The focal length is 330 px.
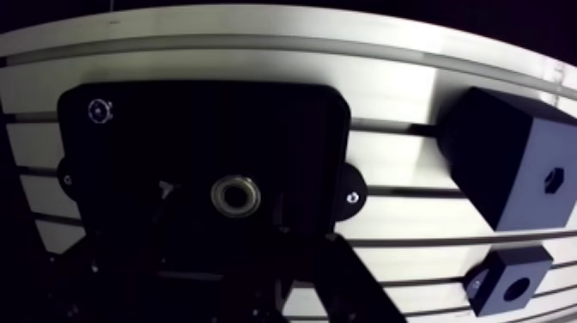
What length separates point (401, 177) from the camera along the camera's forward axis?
9.14 inches

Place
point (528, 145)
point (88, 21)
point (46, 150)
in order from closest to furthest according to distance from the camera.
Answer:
1. point (528, 145)
2. point (88, 21)
3. point (46, 150)

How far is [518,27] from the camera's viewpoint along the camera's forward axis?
0.584 ft

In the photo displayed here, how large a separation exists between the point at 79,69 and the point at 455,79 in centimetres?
26.4

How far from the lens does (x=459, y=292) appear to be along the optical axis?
29.4 cm

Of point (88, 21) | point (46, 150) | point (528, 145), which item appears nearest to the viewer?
point (528, 145)

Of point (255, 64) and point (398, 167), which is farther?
point (398, 167)

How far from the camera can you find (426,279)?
283 mm

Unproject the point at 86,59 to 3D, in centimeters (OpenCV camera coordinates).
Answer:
(-14.0, -7.8, 19.1)

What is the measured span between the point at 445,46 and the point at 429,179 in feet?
0.324

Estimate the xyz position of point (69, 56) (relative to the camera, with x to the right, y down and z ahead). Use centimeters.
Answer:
(-15.7, -8.3, 19.2)

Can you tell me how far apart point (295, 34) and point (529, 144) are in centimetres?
15.2

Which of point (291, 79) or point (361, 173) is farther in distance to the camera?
point (361, 173)

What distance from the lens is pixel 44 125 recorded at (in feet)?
0.698

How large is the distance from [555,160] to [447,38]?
105 mm

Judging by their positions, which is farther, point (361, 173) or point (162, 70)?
point (361, 173)

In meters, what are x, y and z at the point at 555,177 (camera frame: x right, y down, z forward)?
(0.176, 0.004, 0.160)

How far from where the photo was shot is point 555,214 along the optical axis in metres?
0.167

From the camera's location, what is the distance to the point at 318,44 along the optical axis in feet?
0.646

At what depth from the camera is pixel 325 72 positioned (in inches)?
7.83

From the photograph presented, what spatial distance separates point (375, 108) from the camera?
0.209m

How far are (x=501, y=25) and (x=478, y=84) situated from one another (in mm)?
48

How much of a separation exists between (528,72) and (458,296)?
0.234 m
